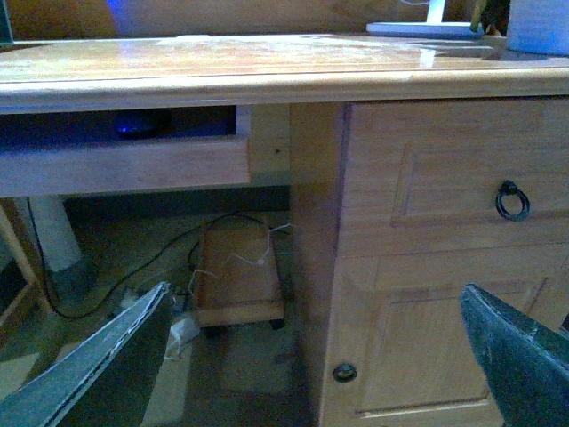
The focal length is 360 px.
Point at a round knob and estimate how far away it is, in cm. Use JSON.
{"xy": [344, 371], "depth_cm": 58.9}
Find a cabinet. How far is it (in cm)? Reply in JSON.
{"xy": [427, 267], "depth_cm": 47.1}
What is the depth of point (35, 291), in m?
1.192
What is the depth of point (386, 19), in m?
0.792
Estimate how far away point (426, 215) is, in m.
0.423
